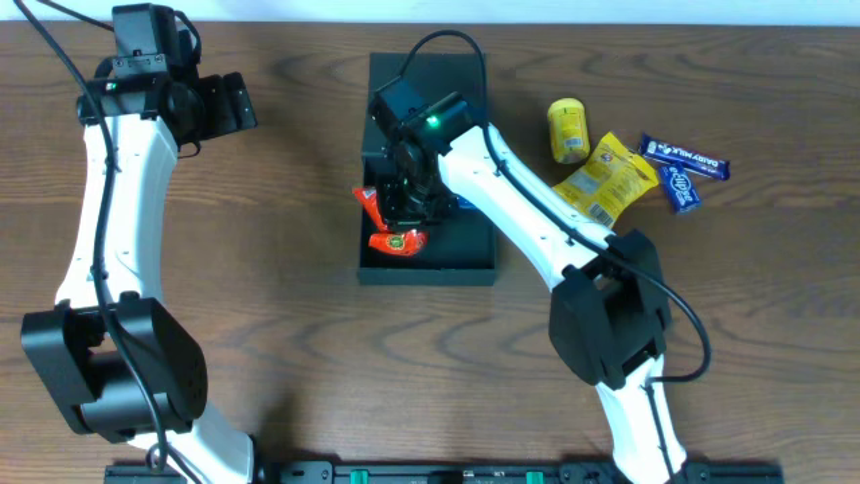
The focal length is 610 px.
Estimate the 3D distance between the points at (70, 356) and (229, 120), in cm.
36.7
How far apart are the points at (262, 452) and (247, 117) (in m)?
0.400
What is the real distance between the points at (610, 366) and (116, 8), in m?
0.558
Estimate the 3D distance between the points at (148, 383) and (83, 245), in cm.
11.5
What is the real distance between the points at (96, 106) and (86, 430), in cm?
26.8
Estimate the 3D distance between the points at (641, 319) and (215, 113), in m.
0.520
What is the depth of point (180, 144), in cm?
57.3
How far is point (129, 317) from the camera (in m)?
0.424
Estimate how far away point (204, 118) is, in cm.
68.8
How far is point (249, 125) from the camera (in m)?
0.742
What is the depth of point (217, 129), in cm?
72.1
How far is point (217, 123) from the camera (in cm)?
71.9
